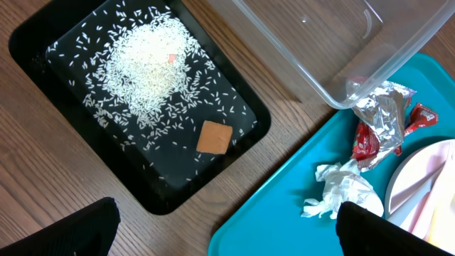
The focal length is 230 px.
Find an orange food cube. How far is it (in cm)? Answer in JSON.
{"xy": [217, 131], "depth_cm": 28.5}
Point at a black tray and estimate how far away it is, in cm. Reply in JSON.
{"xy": [55, 18], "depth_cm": 26.9}
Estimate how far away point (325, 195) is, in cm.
28.1
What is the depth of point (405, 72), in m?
0.318
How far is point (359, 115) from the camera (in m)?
0.279
